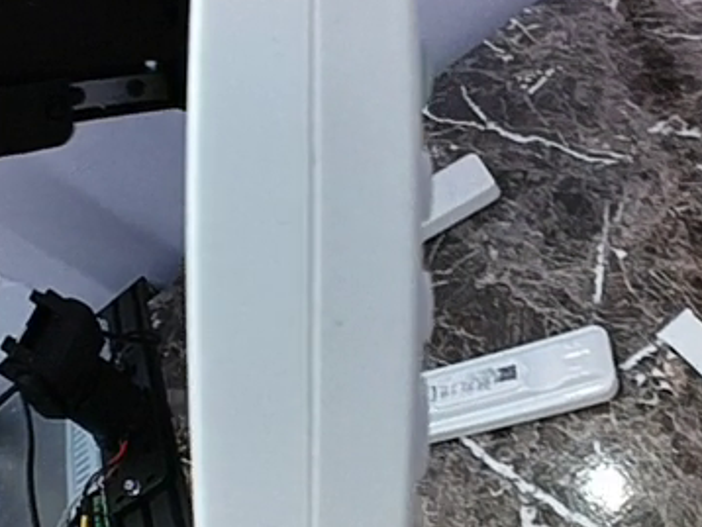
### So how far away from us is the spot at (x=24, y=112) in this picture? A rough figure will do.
It's 17 centimetres away.

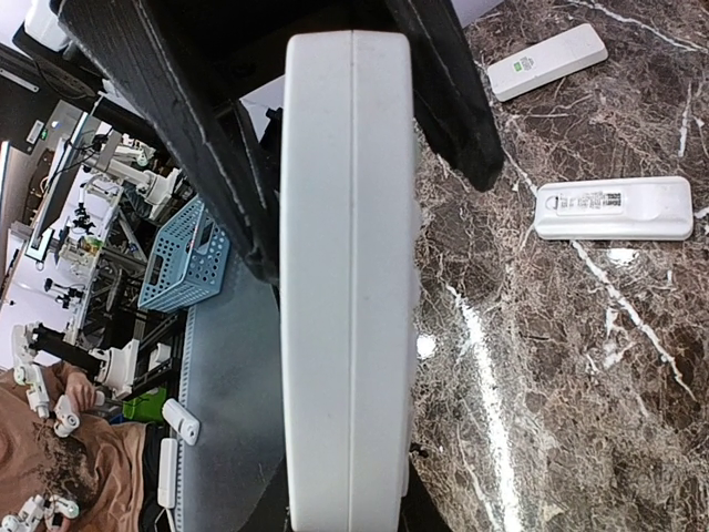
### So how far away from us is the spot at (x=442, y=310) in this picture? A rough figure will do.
It's 34 centimetres away.

